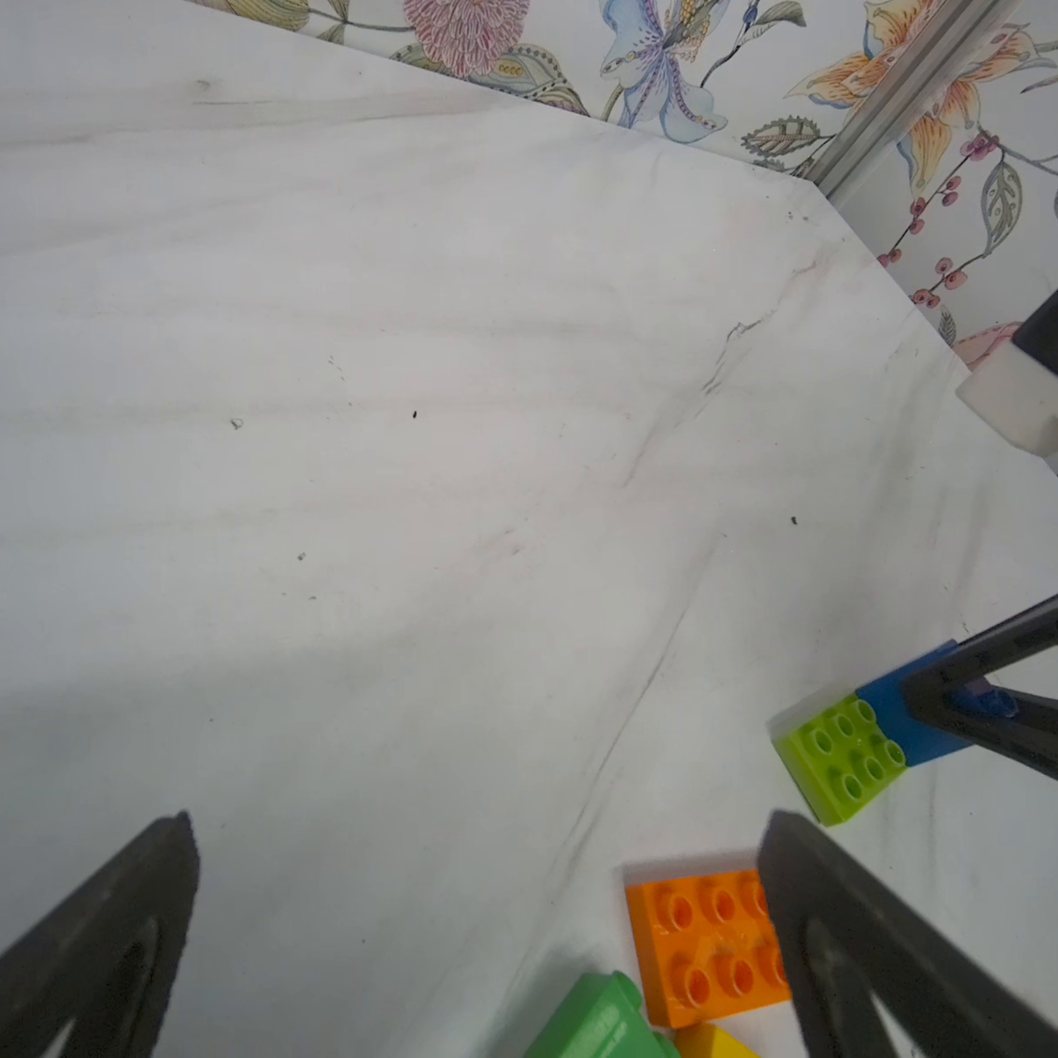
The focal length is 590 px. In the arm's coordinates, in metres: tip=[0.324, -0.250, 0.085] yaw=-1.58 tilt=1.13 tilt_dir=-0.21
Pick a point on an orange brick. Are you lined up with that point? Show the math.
Orange brick: at (710, 957)
Going straight down, the gripper lands at: (367, 895)
Gap right in the picture ≈ 0.098 m
Gap up in the picture ≈ -0.012 m
Picture right, in the arm's axes = (cos(yaw), sin(yaw)) = (cos(-1.58), sin(-1.58)) = (-0.009, -1.000)
Picture up, in the arm's axes = (-sin(yaw), cos(yaw)) = (1.000, -0.009)
Move = gap right × picture right + gap up × picture up = 0.098 × (-0.009, -1.000) + (-0.012) × (1.000, -0.009) = (-0.013, -0.098) m
Goal = tip + move = (0.324, -0.250) + (-0.013, -0.098) = (0.311, -0.348) m
Distance to move = √((-0.013)² + (-0.098)²) = 0.099 m
Lined up (within 0.02 m)? 0.099 ≥ 0.02, so no
